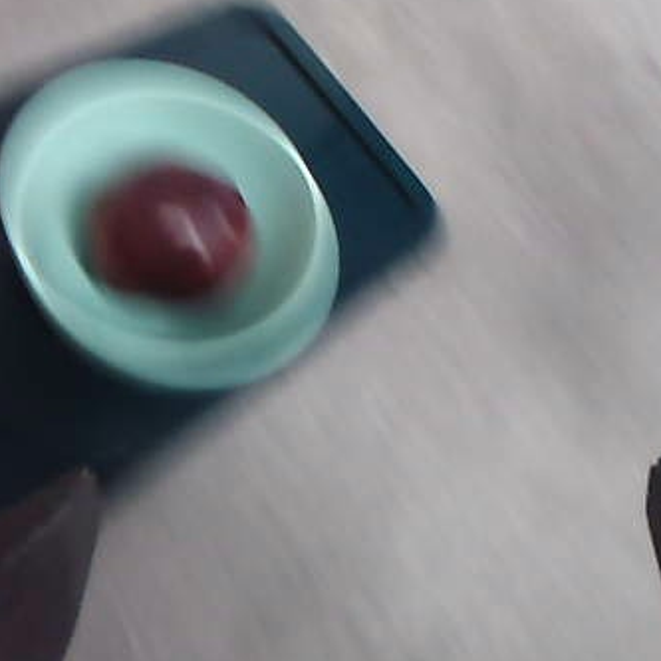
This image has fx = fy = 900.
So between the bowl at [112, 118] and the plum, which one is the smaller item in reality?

the plum

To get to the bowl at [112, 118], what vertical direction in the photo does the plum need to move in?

up

